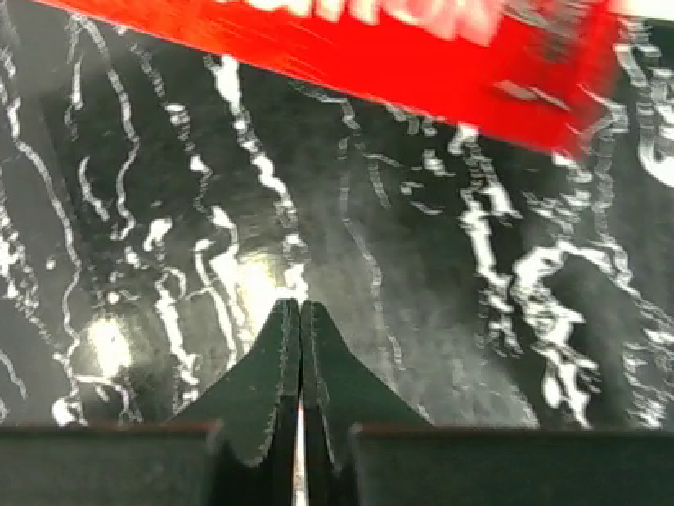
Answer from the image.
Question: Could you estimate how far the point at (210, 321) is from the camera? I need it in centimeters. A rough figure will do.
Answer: 38 cm

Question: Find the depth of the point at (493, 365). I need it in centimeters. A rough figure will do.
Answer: 35 cm

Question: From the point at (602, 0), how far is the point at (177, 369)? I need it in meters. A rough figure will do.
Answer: 0.35 m

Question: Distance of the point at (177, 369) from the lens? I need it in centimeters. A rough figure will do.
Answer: 39 cm

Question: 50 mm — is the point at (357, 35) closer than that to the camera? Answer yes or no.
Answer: no

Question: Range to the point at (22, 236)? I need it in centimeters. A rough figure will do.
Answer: 40 cm

